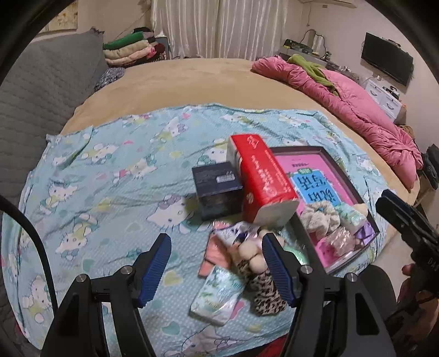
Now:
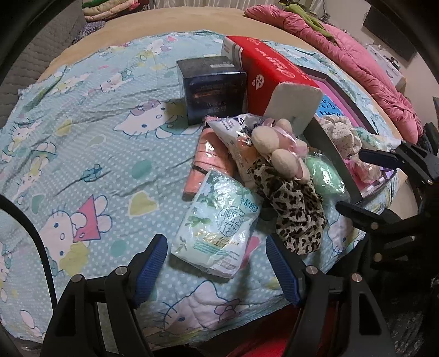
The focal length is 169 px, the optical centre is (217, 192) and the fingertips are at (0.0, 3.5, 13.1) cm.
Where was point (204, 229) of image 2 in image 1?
[209, 299]
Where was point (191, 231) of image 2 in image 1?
[202, 300]
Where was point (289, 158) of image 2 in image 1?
[260, 263]
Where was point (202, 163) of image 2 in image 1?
[210, 257]
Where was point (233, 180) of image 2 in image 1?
[228, 271]
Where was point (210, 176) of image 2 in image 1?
[214, 270]
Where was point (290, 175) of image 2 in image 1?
[260, 273]
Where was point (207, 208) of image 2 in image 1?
[211, 288]
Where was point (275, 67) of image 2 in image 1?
[262, 186]
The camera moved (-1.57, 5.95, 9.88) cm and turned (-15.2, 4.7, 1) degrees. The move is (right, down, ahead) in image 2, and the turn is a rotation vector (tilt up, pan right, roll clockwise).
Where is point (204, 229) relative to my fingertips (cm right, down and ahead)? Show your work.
Same point in image 1: (209, 299)
Lens distortion: too large to triangulate
Depth ≈ 11.9 cm
Right of the camera = (x - centre x) * depth / focal length = (204 - 217) * 11.9 / 169 = -0.9 cm
Down from the camera = (y - centre y) * depth / focal length = (229 - 192) * 11.9 / 169 = 2.6 cm
Offset = (right, down, depth) - fingertips = (-0.9, 2.6, 11.9) - (0.0, 3.5, 13.1) = (-0.9, -0.9, -1.2) cm
Between the fingers? maybe
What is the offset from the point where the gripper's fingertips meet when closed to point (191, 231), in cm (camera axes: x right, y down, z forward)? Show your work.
Same point in image 1: (202, 300)
Lens distortion: too large to triangulate
Depth ≈ 11.6 cm
Right of the camera ≈ -1.9 cm
Down from the camera ≈ 2.8 cm
Offset = (right, down, depth) - fingertips = (-1.9, 2.8, 11.6) - (0.0, 3.5, 13.1) = (-1.9, -0.7, -1.5) cm
Between the fingers? maybe
